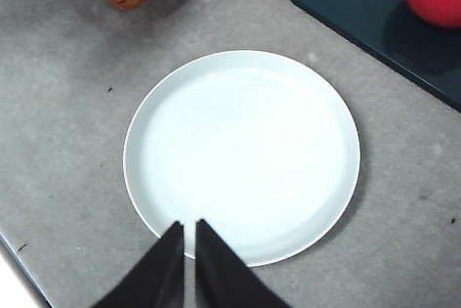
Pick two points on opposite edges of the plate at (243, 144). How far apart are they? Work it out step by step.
Real size: about 18.6 cm
Edges: (126, 139), (358, 173)
Apparent size = sqrt((358 - 126)^2 + (173 - 139)^2) = 234 px
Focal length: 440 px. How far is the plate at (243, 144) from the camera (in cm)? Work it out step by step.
Distance from the camera = focal length * real size / apparent size = 440 * 18.6 / 234 = 35.0 cm
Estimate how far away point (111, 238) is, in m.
0.36
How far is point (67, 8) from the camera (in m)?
0.48
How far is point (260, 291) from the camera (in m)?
0.08
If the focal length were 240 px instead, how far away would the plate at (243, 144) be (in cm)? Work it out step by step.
Distance from the camera = focal length * real size / apparent size = 240 * 18.6 / 234 = 19.1 cm
